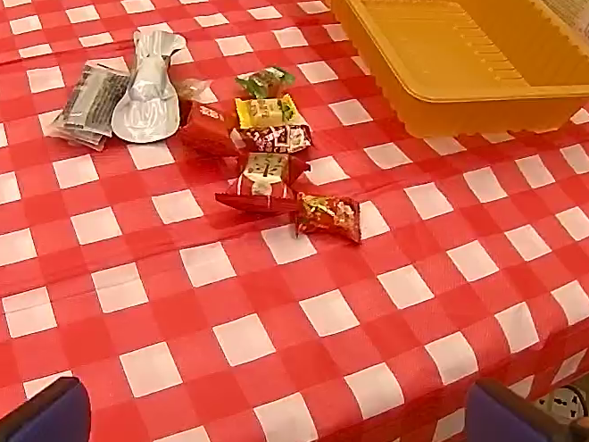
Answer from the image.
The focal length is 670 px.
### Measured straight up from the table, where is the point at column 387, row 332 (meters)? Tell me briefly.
Its height is 0.000 meters.

